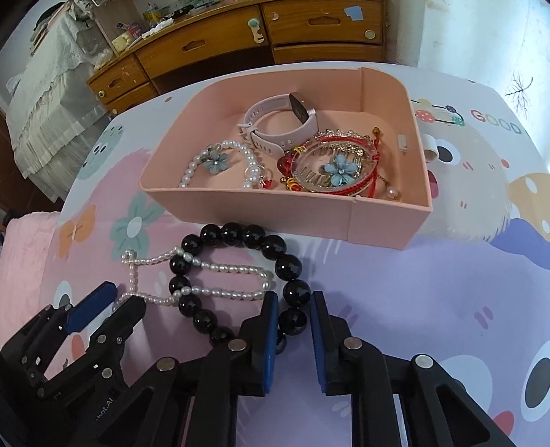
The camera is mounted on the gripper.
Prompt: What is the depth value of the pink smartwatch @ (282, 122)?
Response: 20.1 centimeters

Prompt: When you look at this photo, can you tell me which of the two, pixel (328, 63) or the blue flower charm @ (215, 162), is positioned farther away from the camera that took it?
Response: pixel (328, 63)

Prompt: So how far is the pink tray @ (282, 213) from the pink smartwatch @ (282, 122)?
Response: 11.5 centimeters

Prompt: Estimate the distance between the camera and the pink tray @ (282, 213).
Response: 12.7 centimeters

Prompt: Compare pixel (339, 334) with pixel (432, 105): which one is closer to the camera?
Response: pixel (339, 334)

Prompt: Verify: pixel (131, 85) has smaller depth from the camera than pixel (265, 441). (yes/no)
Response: no

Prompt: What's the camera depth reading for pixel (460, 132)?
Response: 15.9 centimeters

